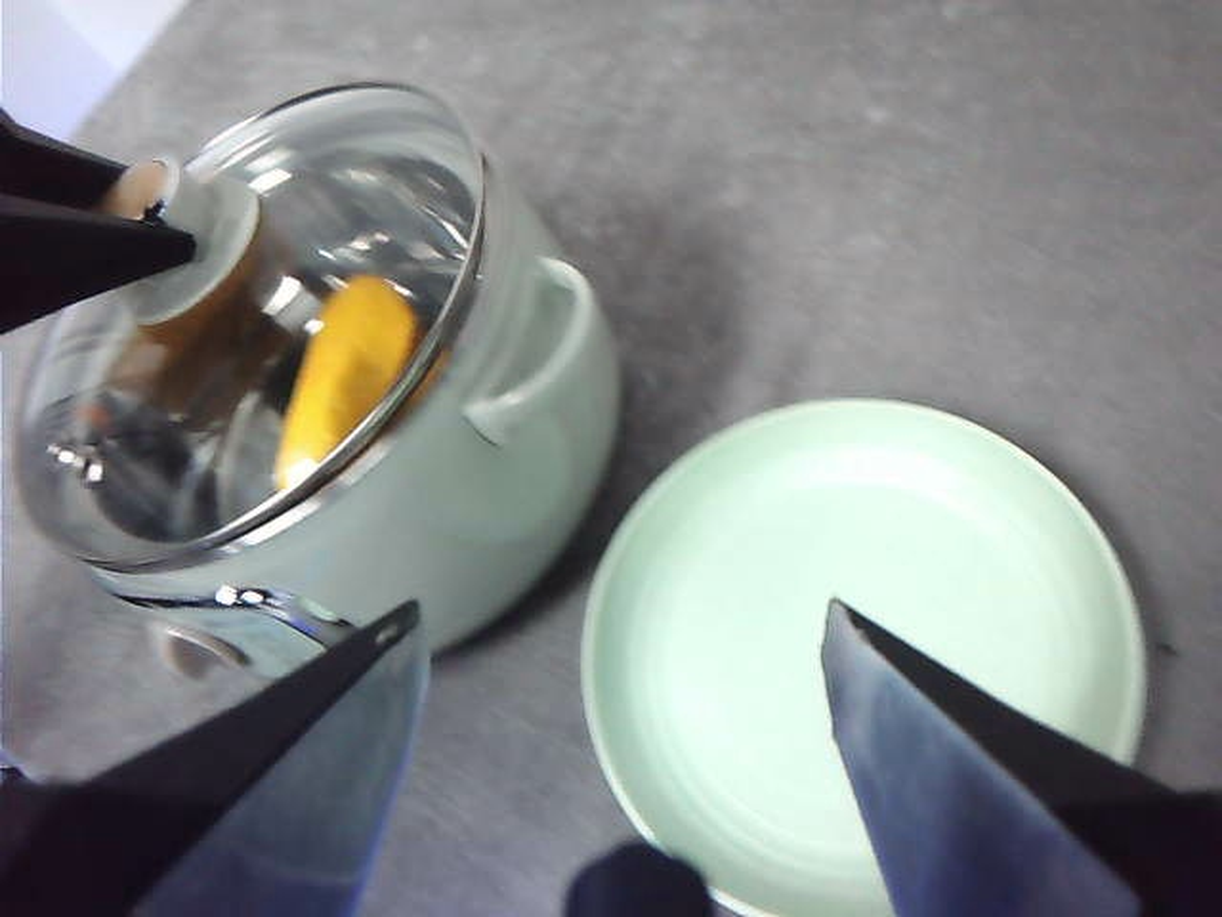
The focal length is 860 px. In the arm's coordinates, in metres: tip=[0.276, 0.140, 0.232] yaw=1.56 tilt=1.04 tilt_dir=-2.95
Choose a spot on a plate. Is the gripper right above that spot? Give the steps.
Plate: at (821, 535)
Going straight down, the gripper lands at: (821, 886)
Offset right in the image ≈ 0.019 m
Offset up in the image ≈ 0.131 m
Image right, in the arm's axes = (cos(yaw), sin(yaw)) = (cos(1.56), sin(1.56)) = (0.011, 1.000)
Image up, in the arm's axes = (-sin(yaw), cos(yaw)) = (-1.000, 0.011)
Move = offset right × image right + offset up × image up = 0.019 × (0.011, 1.000) + 0.131 × (-1.000, 0.011) = (-0.131, 0.020) m
Target = tip + move = (0.276, 0.140) + (-0.131, 0.020) = (0.145, 0.160) m
Length of the move = √((-0.131)² + 0.020²) = 0.133 m
Lined up (within 0.02 m)? 0.133 ≥ 0.02, so no
